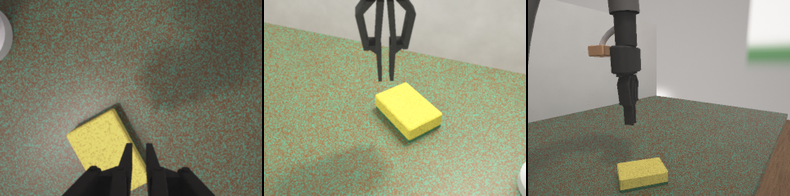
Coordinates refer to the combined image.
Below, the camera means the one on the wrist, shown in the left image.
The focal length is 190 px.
Given the gripper's current pointing direction, how far ahead of the fingertips is the sponge at <106, 145> (centimeters)? Return JSON.
Answer: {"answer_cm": 9}
Work out how far left or right the sponge at <106, 145> is from the claw. [centimeters] Return JSON. Positive means right.
Answer: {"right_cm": -4}
